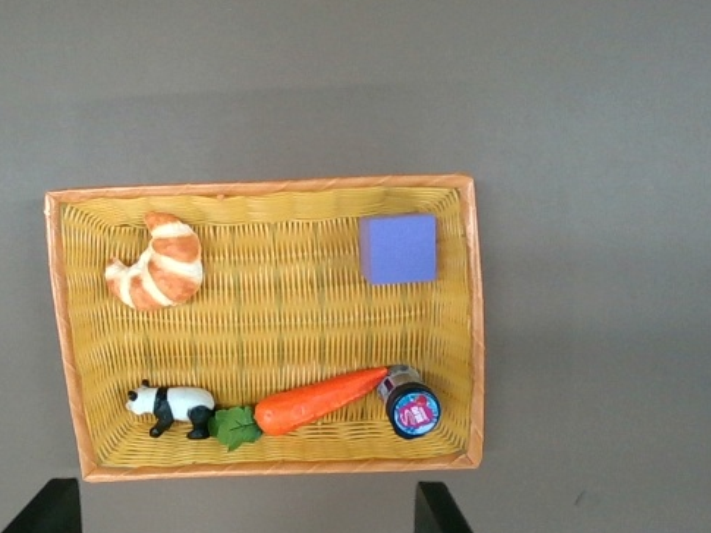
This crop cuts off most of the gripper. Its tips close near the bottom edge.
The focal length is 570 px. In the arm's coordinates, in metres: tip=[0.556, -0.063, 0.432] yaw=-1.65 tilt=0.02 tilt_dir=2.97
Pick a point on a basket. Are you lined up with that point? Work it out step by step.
Basket: pixel (286, 315)
Going straight down, the gripper lands at: (274, 313)
Error right in the picture: about 0.012 m
Error up in the picture: about -0.002 m
Picture right, in the arm's axes = (cos(yaw), sin(yaw)) = (cos(-1.65), sin(-1.65)) = (-0.079, -0.997)
Picture up, in the arm's axes = (-sin(yaw), cos(yaw)) = (0.997, -0.079)
Move = error right * picture right + error up * picture up = 0.012 * (-0.079, -0.997) + (-0.002) * (0.997, -0.079) = (-0.003, -0.012) m
New position = tip + move = (0.556, -0.063) + (-0.003, -0.012) = (0.553, -0.075) m
Distance to move = sqrt((-0.003)^2 + (-0.012)^2) = 0.012 m
Lined up (within 0.02 m)? 0.012 < 0.02, so yes
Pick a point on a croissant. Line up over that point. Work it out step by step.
Croissant: pixel (166, 276)
Going straight down, the gripper lands at: (274, 313)
Error right in the picture: about -0.102 m
Error up in the picture: about 0.044 m
Picture right, in the arm's axes = (cos(yaw), sin(yaw)) = (cos(-1.65), sin(-1.65)) = (-0.079, -0.997)
Picture up, in the arm's axes = (-sin(yaw), cos(yaw)) = (0.997, -0.079)
Move = error right * picture right + error up * picture up = -0.102 * (-0.079, -0.997) + 0.044 * (0.997, -0.079) = (0.052, 0.098) m
New position = tip + move = (0.556, -0.063) + (0.052, 0.098) = (0.608, 0.035) m
Distance to move = sqrt(0.052^2 + 0.098^2) = 0.111 m
Lined up before the move (within 0.02 m)? 0.111 >= 0.02, so no
